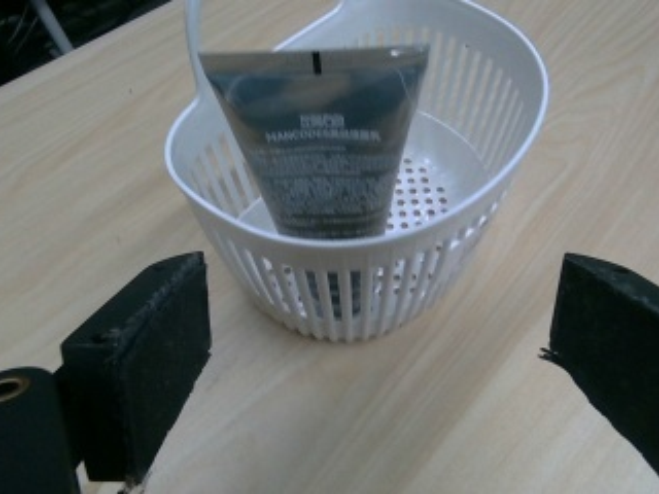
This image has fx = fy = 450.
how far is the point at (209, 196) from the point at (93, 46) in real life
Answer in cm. ~27.4 cm.
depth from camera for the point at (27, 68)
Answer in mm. ~1428 mm.
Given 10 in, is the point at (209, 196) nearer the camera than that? Yep.
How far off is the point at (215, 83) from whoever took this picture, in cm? ~12.7 cm.
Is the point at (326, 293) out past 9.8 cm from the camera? Yep.
